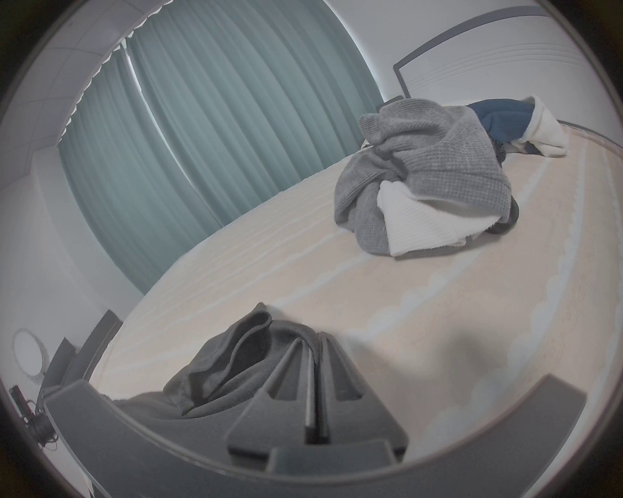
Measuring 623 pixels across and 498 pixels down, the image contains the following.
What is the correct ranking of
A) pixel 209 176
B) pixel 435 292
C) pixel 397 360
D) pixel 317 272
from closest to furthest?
pixel 397 360 → pixel 435 292 → pixel 317 272 → pixel 209 176

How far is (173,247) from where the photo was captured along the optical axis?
1.375 m

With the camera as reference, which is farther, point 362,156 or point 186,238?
point 186,238

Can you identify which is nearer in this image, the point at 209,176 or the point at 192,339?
the point at 192,339

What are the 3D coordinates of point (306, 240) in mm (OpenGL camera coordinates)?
(-7, 14, -268)

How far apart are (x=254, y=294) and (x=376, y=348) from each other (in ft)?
0.539

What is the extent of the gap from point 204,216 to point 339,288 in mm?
1507

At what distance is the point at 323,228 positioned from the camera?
272mm

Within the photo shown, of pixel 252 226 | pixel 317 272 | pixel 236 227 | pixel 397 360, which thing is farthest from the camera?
pixel 236 227

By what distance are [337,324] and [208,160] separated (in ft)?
4.819

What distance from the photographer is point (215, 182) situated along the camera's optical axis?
46.36 inches

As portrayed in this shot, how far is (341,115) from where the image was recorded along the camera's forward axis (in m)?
1.078

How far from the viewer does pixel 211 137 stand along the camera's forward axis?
3.320 ft

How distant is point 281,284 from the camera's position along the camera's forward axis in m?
0.201

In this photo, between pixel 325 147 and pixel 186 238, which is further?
pixel 186 238

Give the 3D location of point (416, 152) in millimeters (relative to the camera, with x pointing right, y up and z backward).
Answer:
(85, 78, -110)

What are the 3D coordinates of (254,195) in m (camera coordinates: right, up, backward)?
(-0.454, 0.433, -1.274)

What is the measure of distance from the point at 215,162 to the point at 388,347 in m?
1.479

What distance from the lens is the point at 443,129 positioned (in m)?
0.104

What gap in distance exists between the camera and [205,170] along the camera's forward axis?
1.121 m

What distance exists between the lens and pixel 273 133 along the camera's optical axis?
42.21 inches

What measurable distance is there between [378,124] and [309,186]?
1.686 feet

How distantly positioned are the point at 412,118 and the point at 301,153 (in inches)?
47.12
